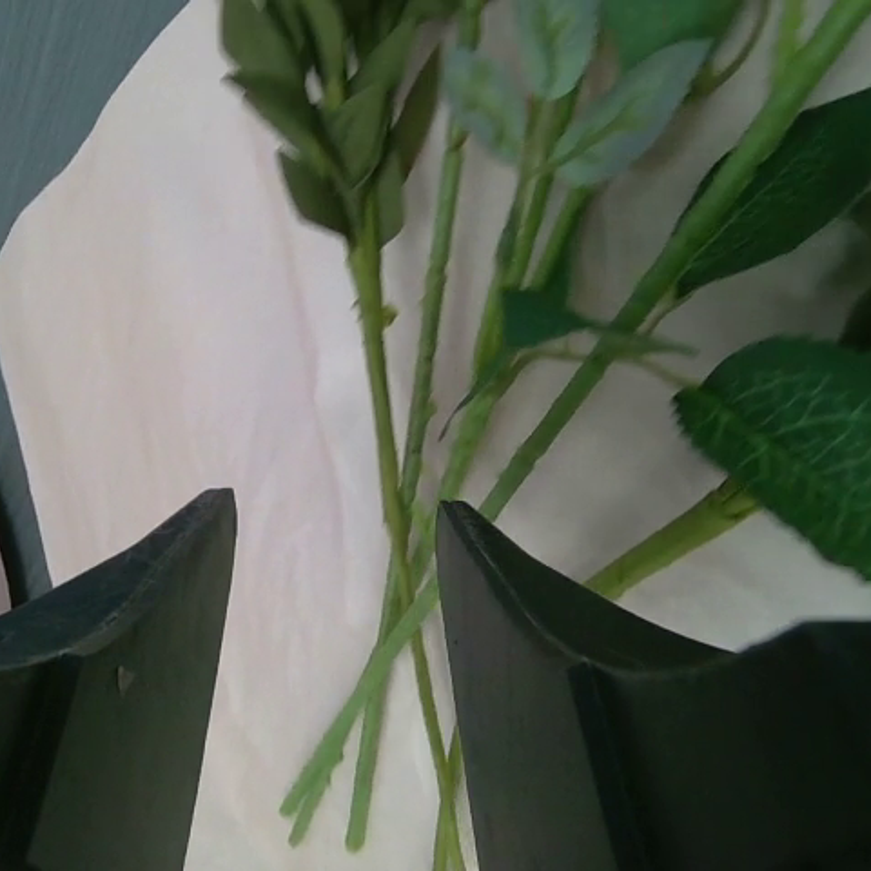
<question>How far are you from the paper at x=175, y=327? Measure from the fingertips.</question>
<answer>Approximately 156 mm.</answer>
